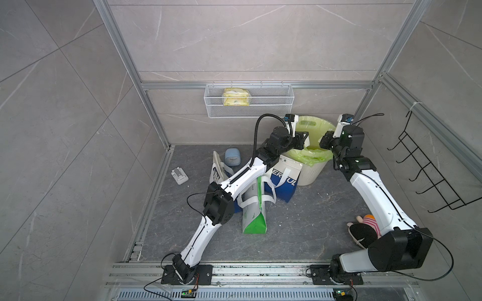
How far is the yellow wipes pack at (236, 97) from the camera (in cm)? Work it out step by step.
Opposite edges: (223, 97), (248, 97)
Actual span ≈ 12.1 cm
Span in pixels = 248 - 223 = 25 px
Focal length ≈ 180 px
Distance = focal length × actual span / span in pixels = 180 × 12.1 / 25 = 87.1 cm
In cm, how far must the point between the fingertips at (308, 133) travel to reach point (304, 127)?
17.5
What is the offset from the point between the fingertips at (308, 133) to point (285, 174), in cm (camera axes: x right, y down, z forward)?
-9.6, 18.3, 2.3
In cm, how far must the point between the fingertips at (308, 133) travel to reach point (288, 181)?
23.4
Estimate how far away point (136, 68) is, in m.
0.882
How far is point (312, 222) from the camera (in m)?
0.893
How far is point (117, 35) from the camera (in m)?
0.759
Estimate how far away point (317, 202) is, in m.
0.964
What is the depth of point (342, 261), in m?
0.643
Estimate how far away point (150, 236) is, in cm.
86.3
